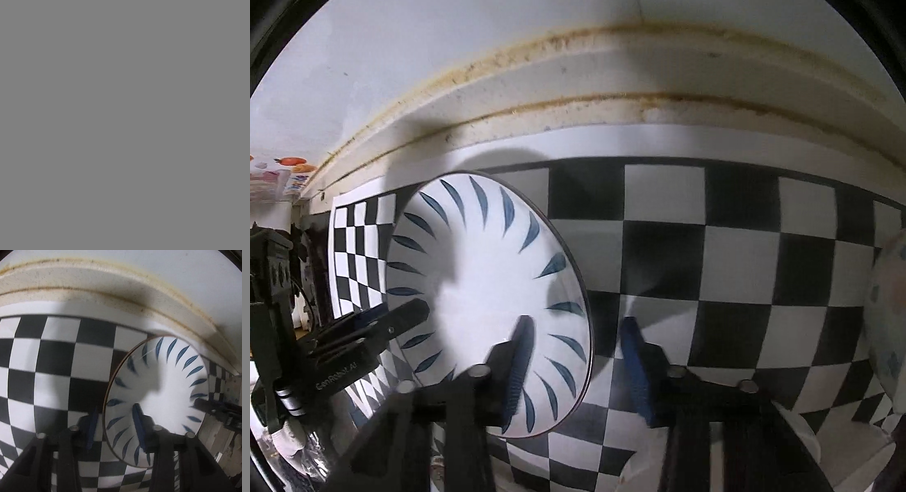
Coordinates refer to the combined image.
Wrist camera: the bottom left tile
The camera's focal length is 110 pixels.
Give the depth of the cream ledge at 95,296 relative to the camera. Answer in inches. No need to be exact. Tell me briefly.
Depth: 5in.
Compute the depth of the black-and-white checkered mat at 40,365 in camera coordinates. Answer in inches. No need to be exact. Answer in a sentence.
The camera is 4in from the black-and-white checkered mat at 40,365.
Quick check: how far is the black-and-white checkered mat at 40,365 from point 179,329? Answer in inches. No need to be exact. Answer in a sentence.
They're about 8in apart.
Could you work out the distance between point 194,386 and the cream ledge at 95,296? Answer in inches. No need to be exact. Answer in a sentence.
My estimate is 8in.
What's the distance to point 194,386 from the camera position? Answer in inches. No need to be exact. Answer in a sentence.
Its depth is about 6in.
Give the depth of point 61,328 relative to the camera. Answer in inches. No need to be exact. Answer in a sentence.
It's roughly 4in from the lens.
